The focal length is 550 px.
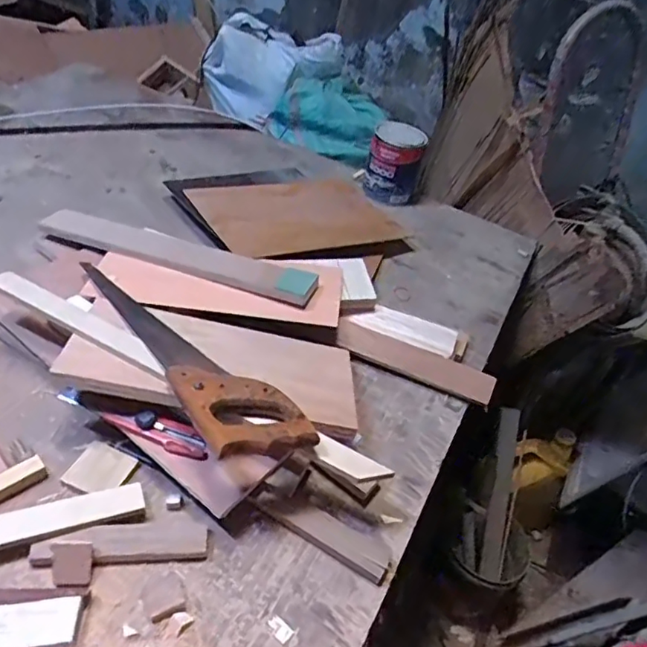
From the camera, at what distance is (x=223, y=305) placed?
30.03 inches

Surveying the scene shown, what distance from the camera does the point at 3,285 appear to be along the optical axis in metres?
0.66

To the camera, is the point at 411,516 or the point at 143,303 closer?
the point at 411,516

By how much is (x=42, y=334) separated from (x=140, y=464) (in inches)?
8.90

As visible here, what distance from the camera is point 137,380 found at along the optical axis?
23.84 inches

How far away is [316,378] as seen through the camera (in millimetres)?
700

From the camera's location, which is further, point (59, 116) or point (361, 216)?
point (59, 116)

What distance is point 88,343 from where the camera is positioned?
0.63 m

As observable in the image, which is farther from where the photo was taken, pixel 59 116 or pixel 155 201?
pixel 59 116

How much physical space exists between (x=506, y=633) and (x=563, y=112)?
1.46 m

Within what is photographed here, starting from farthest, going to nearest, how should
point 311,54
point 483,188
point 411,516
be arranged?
point 311,54
point 483,188
point 411,516

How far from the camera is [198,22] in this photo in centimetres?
213.2

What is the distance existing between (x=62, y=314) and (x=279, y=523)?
354 mm

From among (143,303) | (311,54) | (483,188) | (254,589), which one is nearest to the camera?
(254,589)

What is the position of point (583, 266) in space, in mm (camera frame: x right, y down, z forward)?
(478, -105, 1013)

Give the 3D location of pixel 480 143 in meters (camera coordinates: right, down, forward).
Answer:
(0.343, -0.396, 1.210)

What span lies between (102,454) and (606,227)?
1.01 m

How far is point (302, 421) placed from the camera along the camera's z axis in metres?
0.57

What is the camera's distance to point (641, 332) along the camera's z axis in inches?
45.89

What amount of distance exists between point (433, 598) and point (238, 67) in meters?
1.42

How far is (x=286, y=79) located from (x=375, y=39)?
496 millimetres

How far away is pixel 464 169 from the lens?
4.246ft

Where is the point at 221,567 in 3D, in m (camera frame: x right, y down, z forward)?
(-0.105, 0.250, 0.566)
